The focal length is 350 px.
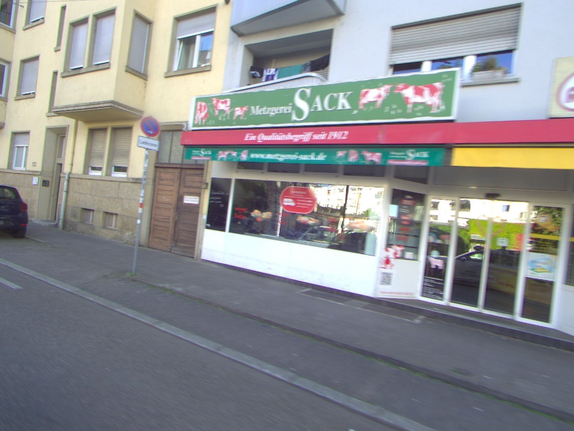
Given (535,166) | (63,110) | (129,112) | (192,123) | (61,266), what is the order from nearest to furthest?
(535,166) → (61,266) → (192,123) → (129,112) → (63,110)

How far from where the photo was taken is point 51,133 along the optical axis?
15.3 meters

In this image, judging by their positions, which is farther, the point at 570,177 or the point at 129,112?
the point at 129,112

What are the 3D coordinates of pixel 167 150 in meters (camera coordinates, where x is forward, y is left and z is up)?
(11.20, 3.67, 1.92)

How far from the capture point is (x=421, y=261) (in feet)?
24.0

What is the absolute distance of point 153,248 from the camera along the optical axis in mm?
11185

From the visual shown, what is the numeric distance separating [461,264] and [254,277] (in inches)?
358

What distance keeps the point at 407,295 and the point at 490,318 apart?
1557 millimetres

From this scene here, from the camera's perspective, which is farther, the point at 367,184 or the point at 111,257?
the point at 111,257

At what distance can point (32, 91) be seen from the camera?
16667 mm

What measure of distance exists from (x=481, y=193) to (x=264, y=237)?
4.85 m

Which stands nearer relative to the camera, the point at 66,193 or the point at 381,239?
the point at 381,239

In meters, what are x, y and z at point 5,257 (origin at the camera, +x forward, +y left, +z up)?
(8.15, 6.24, -0.91)

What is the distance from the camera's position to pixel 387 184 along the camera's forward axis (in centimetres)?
706

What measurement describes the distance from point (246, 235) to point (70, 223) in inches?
334

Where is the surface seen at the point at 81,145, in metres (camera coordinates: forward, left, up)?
(13.62, 7.59, 2.48)

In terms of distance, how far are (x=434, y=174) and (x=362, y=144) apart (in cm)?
212

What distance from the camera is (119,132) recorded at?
1267 centimetres

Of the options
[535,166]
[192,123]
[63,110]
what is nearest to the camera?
[535,166]

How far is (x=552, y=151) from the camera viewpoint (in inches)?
186

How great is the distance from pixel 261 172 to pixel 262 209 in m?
1.70

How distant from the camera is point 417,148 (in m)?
5.71

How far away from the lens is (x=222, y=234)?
9.42 m
